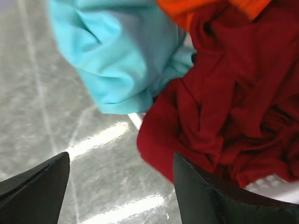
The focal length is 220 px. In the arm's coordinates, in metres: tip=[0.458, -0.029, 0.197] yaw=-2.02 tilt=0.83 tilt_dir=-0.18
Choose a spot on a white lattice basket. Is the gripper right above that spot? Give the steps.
White lattice basket: at (277, 189)
Spot straight below the gripper: (144, 142)
Gap right in the image ~ 0.131 m
Gap up in the image ~ -0.046 m
Image right, in the arm's axes = (cos(yaw), sin(yaw)) = (cos(-2.02), sin(-2.02)) = (-0.434, -0.901)
Image up, in the arm's axes = (-sin(yaw), cos(yaw)) = (0.901, -0.434)
Move = gap right * image right + gap up * image up = 0.131 * (-0.434, -0.901) + (-0.046) * (0.901, -0.434) = (-0.098, -0.098) m
New position = tip + move = (0.458, -0.029) + (-0.098, -0.098) = (0.360, -0.127) m
Distance to move = sqrt((-0.098)**2 + (-0.098)**2) = 0.139 m
Lined up (within 0.02 m)? 0.139 >= 0.02, so no
